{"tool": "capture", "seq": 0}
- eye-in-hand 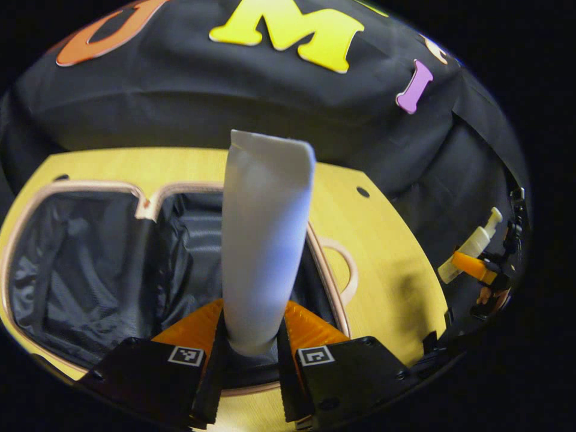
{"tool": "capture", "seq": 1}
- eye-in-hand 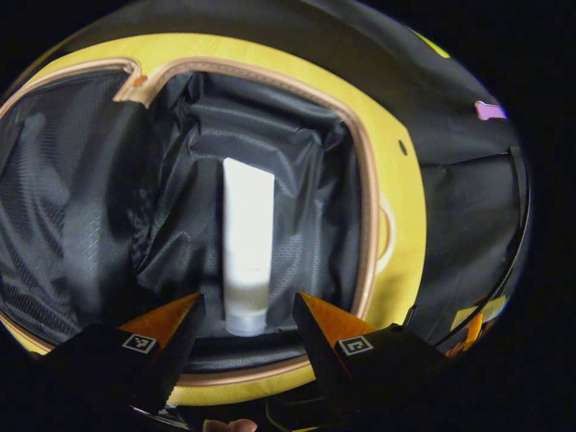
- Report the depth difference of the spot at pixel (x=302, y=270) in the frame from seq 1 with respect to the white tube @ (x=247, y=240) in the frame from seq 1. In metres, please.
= 0.060
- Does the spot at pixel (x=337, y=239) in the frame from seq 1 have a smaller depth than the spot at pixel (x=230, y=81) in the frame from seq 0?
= yes
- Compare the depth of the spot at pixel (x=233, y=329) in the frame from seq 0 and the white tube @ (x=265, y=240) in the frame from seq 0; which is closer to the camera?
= white tube @ (x=265, y=240) in the frame from seq 0
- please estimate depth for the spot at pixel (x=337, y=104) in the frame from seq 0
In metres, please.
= 0.420
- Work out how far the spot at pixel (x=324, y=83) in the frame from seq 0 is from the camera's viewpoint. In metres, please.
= 0.358
